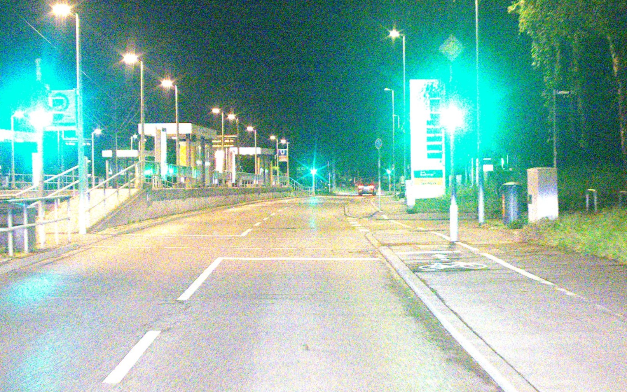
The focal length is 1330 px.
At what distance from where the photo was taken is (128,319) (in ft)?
42.9

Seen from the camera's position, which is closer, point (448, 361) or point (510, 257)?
point (448, 361)

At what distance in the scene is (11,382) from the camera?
9120mm

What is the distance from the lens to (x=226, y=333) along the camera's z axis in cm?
1195

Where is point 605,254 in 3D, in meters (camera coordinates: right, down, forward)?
(4.40, 0.87, 20.09)

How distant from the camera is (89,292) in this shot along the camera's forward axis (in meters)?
15.7

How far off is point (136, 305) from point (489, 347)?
15.7 ft

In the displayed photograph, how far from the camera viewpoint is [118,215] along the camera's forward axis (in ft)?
110

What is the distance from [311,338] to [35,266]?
28.5 feet

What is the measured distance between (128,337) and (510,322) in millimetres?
3556

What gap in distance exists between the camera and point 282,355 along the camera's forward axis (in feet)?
35.0

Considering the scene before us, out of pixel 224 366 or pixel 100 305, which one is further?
pixel 100 305

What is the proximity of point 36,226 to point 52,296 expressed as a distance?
7436 mm

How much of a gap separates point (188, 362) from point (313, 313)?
145 inches

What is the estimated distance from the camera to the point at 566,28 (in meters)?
34.3

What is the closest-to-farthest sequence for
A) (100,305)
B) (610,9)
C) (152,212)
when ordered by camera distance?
(100,305), (610,9), (152,212)

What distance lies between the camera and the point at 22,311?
1358 cm

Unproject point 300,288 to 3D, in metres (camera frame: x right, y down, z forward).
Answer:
(-0.16, 1.16, 16.74)

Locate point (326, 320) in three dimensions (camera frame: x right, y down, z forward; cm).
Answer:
(13, 124, 1329)

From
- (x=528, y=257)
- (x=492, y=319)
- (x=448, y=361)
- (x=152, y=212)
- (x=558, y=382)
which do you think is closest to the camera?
(x=558, y=382)

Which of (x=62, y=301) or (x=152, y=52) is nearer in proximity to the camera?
(x=62, y=301)

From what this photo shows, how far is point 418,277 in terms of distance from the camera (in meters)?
17.9

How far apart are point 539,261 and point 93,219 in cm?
1398
